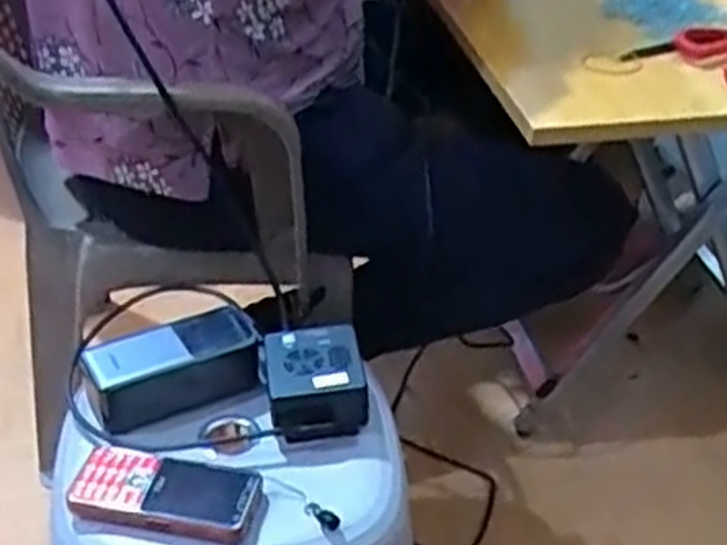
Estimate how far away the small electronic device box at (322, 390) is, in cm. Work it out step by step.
Endpoints: (318, 326), (318, 440)
Physical size ≈ 8.8 cm
Apparent size = 440 - 326 = 114 px
Focal length ≈ 950 px
Depth = focal length × physical size / apparent size = 950 × 8.8 / 114 = 73.3 cm
